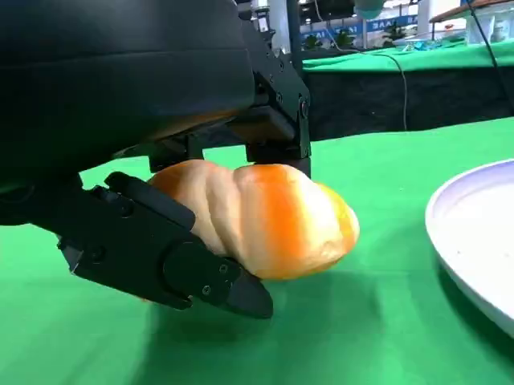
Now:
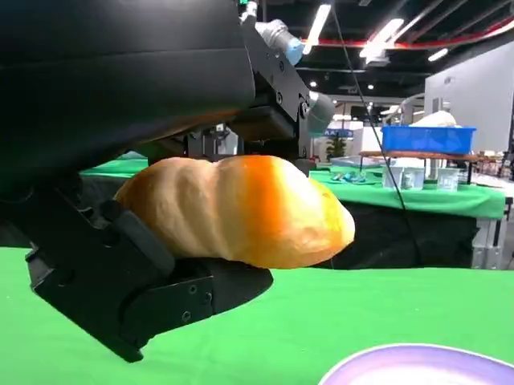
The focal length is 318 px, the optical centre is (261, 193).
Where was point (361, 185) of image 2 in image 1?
[439, 49]
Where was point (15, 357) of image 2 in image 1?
hidden
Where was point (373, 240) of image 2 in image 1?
[456, 110]
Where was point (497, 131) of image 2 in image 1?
out of view
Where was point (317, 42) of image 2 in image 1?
out of view
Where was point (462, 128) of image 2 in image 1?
out of view
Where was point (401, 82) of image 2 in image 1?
out of view
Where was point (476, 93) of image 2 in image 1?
out of view
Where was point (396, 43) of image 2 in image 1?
out of view
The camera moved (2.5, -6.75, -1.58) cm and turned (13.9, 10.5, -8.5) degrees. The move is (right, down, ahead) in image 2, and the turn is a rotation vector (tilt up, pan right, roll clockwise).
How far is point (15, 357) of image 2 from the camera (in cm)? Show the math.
In image 1: hidden, so can't triangulate
Estimated depth ≈ 26.4 cm
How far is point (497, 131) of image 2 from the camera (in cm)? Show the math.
In image 1: out of view, so can't triangulate
Estimated depth ≈ 105.4 cm
